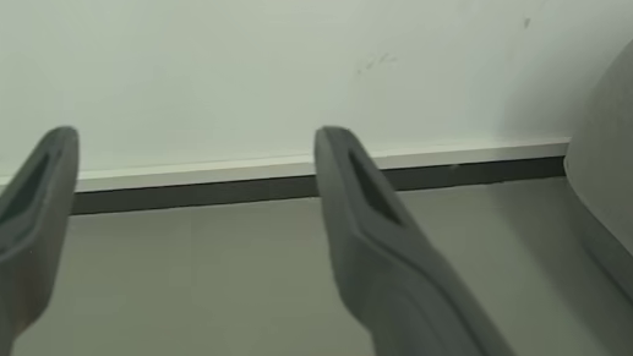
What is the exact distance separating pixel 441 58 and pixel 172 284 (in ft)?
1.43

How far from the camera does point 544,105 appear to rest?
34.36 inches

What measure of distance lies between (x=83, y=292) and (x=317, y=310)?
27.5 centimetres

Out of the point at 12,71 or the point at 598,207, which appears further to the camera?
the point at 598,207

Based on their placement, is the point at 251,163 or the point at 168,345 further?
the point at 251,163

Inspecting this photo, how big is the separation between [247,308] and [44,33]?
39.1 cm

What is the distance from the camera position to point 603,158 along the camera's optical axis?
71.7cm

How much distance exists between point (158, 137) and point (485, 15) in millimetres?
428

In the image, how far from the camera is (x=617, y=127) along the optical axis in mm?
697

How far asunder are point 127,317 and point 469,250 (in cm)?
43.8

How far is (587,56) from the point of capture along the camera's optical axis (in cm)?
84.4

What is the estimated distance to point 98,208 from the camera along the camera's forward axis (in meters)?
0.78

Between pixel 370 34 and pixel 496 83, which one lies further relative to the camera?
pixel 496 83

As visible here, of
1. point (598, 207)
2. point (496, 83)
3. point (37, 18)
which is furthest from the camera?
point (496, 83)

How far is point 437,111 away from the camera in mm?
832

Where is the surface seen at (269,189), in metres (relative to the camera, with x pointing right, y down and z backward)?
(-0.063, 0.016, -0.836)

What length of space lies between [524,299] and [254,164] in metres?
0.36

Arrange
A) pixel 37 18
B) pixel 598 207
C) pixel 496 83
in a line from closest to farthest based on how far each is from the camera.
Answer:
pixel 37 18, pixel 598 207, pixel 496 83

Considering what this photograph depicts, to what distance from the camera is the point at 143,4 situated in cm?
62.7

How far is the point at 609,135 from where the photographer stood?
706mm

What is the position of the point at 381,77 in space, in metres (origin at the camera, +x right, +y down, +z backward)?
(0.081, -0.127, -0.774)

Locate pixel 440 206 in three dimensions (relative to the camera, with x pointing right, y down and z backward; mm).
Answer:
(168, 38, -884)

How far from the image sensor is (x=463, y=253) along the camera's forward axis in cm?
81.9
